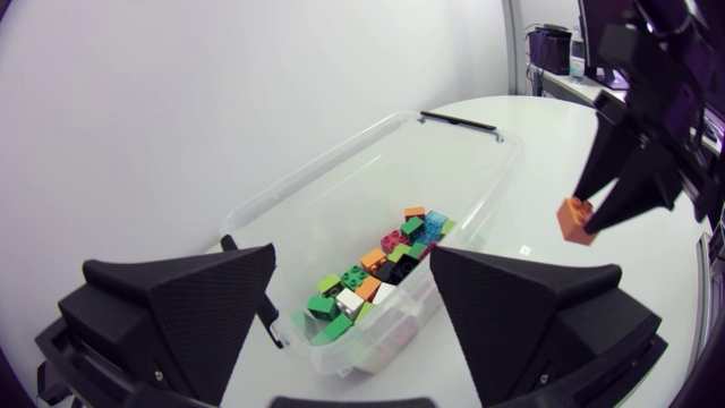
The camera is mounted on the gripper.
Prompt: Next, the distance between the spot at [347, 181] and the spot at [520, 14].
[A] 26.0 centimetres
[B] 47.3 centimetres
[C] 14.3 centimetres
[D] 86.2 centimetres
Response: D

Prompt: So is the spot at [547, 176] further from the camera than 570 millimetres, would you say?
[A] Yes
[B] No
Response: B

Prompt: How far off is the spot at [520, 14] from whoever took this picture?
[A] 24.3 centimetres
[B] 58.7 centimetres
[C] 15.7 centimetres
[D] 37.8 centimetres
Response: B

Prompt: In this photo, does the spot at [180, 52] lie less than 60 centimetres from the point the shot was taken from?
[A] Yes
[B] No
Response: A

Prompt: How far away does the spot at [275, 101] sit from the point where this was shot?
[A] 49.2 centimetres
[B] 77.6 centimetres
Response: A

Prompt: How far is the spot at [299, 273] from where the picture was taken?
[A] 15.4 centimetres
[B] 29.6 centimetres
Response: B

